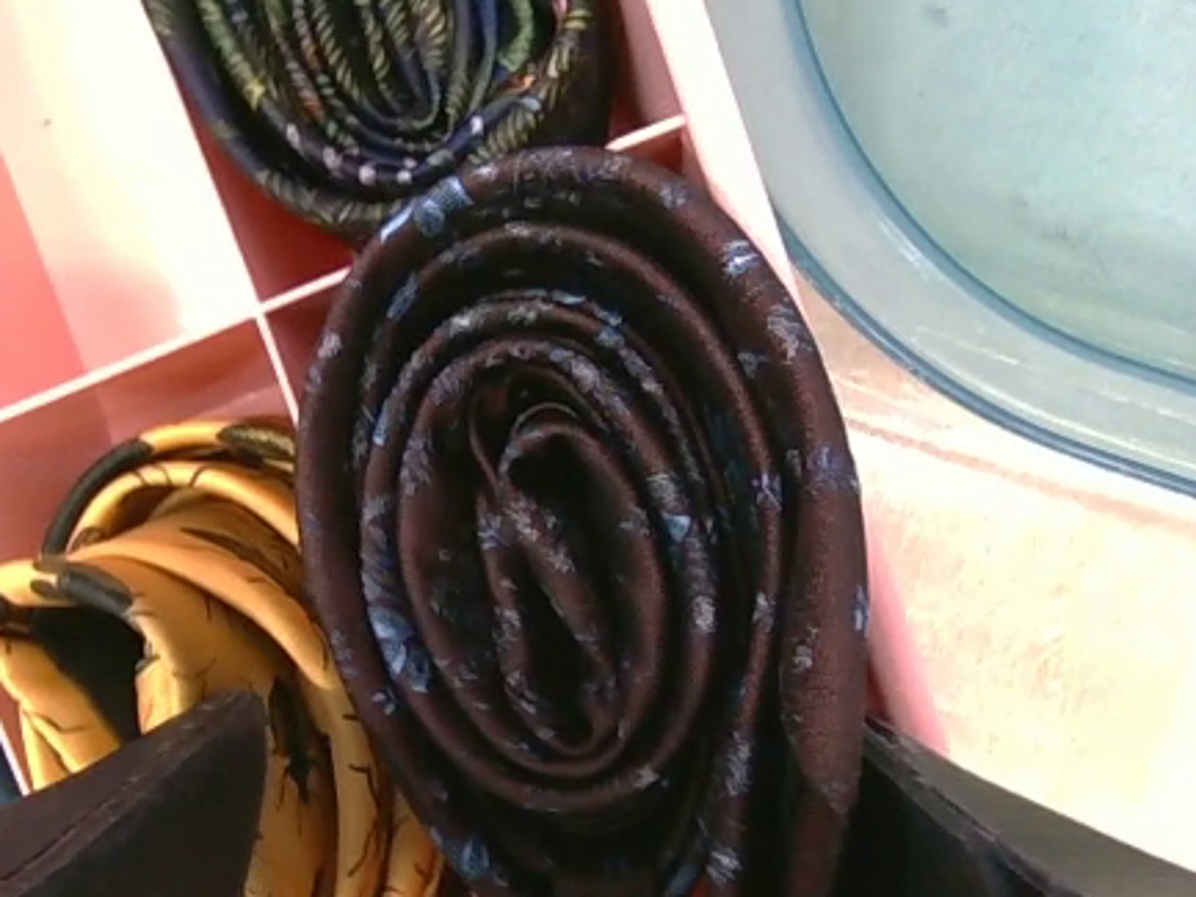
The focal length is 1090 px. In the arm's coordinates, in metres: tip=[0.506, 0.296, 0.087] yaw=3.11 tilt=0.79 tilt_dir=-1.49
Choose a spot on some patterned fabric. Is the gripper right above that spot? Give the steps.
Patterned fabric: pixel (584, 525)
Spot straight below the gripper: (520, 707)
Gap right in the image ≈ 0.009 m
Gap up in the image ≈ 0.025 m
Image right, in the arm's axes = (cos(yaw), sin(yaw)) = (cos(3.11), sin(3.11)) = (-1.000, 0.032)
Image up, in the arm's axes = (-sin(yaw), cos(yaw)) = (-0.032, -1.000)
Move = gap right · image right + gap up · image up = 0.009 · (-1.000, 0.032) + 0.025 · (-0.032, -1.000) = (-0.010, -0.025) m
Target = tip + move = (0.506, 0.296) + (-0.010, -0.025) = (0.496, 0.271) m
Distance to move = √((-0.010)² + (-0.025)²) = 0.027 m
Lined up (within 0.02 m)? 0.027 ≥ 0.02, so no
